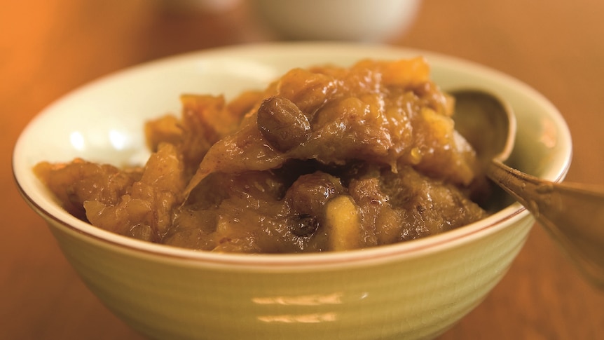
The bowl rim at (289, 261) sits 16.9 cm from the camera.
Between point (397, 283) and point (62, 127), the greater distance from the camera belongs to point (62, 127).
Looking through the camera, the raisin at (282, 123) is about 20.1 cm away.
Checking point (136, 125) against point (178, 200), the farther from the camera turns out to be point (136, 125).
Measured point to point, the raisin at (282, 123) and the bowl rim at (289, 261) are 4.4 cm apart.
